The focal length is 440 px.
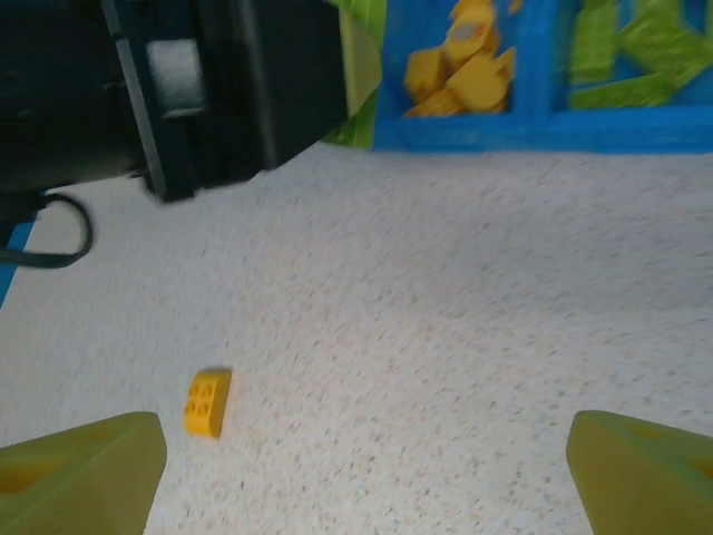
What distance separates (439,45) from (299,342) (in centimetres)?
34.0

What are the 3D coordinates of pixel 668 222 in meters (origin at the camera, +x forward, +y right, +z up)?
(0.309, 0.223, 0.036)

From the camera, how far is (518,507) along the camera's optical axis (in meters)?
0.29

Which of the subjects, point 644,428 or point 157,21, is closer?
point 644,428

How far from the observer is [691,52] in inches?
12.70

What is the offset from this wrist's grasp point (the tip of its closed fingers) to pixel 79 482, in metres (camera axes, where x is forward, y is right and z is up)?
(-0.026, -0.045, 0.002)

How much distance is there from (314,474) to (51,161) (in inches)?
12.05

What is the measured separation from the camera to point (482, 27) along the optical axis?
401 mm

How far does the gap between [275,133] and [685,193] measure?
314mm

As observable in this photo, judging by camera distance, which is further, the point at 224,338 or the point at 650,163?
the point at 224,338

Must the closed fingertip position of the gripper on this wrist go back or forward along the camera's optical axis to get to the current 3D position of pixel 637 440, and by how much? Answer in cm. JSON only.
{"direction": "back", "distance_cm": 1.9}

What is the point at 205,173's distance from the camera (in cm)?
13.6

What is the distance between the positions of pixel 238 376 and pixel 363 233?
18.3 cm

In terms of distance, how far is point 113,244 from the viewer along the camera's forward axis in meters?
0.59

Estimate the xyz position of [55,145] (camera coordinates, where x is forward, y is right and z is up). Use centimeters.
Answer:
(12.2, -8.6, 3.6)

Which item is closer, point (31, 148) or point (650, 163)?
point (31, 148)

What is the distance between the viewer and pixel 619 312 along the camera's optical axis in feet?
0.99

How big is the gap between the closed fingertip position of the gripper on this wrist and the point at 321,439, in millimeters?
290

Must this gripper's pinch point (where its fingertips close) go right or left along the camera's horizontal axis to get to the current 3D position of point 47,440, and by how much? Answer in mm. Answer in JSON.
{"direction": "left", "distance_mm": 56}

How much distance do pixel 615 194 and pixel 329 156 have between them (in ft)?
0.91

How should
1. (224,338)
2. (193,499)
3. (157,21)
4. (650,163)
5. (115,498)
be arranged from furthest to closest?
(224,338) > (193,499) > (650,163) > (157,21) > (115,498)

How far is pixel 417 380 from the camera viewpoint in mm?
346

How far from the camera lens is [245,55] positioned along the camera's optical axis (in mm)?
131

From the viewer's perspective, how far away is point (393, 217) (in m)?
0.41

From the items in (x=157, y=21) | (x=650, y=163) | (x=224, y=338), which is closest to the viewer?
(x=157, y=21)

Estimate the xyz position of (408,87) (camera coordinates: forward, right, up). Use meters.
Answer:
(0.420, 0.049, 0.178)
